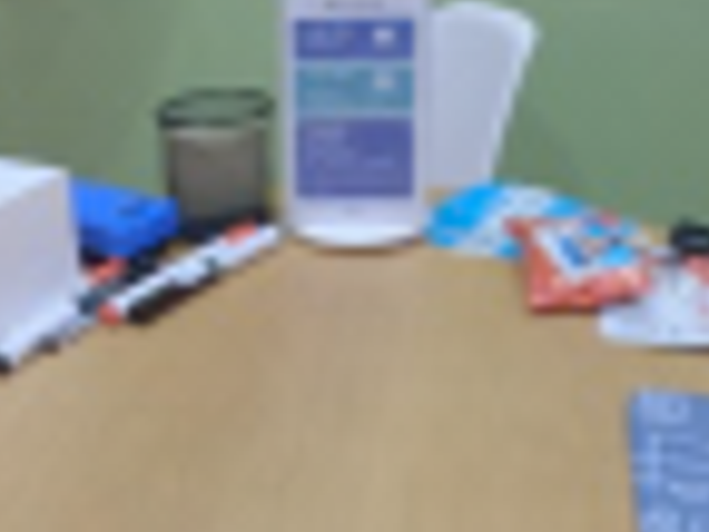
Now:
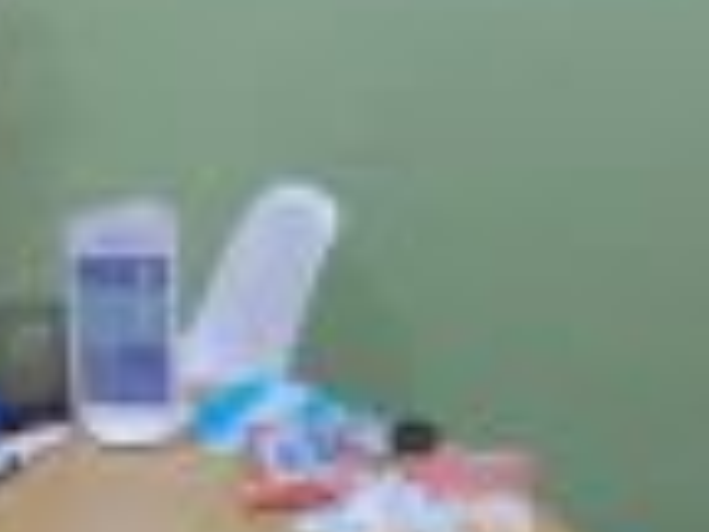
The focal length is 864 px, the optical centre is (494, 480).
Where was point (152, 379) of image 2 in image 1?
[392, 164]
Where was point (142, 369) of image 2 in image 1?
[379, 152]
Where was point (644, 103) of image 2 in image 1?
out of view
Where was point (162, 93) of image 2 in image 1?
out of view
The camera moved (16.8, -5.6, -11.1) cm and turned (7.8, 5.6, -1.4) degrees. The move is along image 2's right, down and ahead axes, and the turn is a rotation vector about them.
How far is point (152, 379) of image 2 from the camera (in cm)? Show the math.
Match in image 1: (392, 164)
Lens distortion: too large to triangulate
Depth by eye ≈ 70.4 cm
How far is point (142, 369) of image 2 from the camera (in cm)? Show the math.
Match in image 1: (379, 152)
Lens distortion: too large to triangulate
Depth by eye ≈ 69.9 cm
